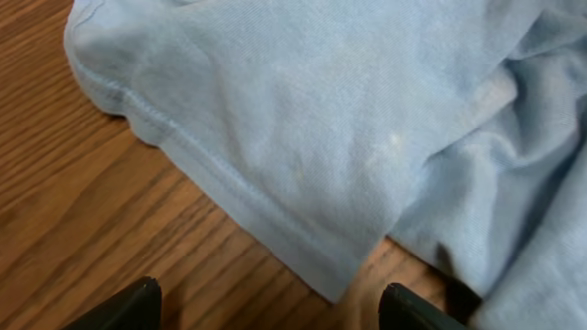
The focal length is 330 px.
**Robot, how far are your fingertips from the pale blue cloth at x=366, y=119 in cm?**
6.4

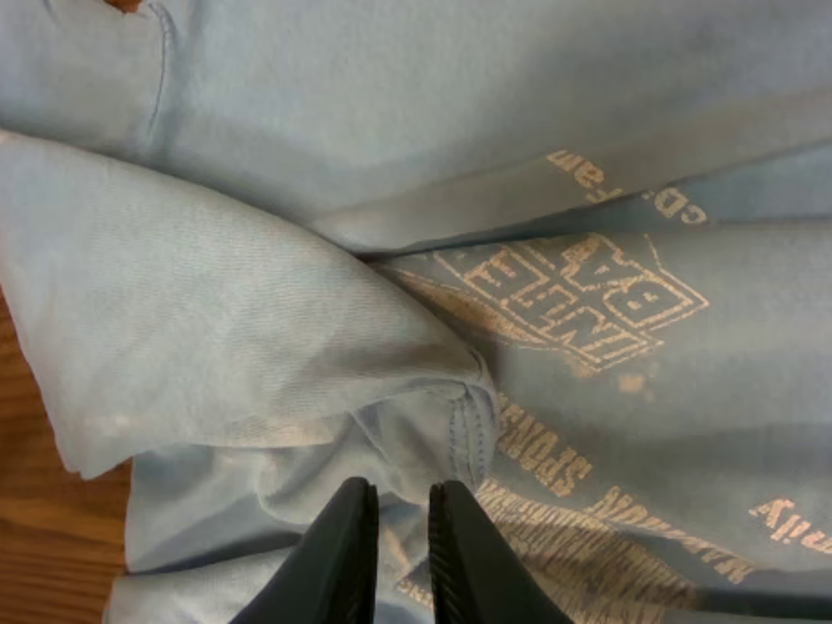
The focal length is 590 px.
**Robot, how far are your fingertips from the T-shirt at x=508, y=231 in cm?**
8.2

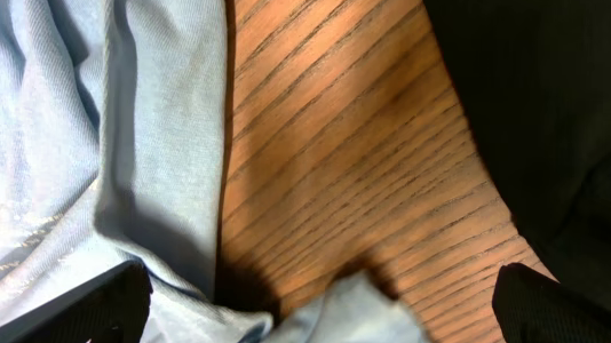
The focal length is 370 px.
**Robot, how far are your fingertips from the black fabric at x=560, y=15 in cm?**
11.9

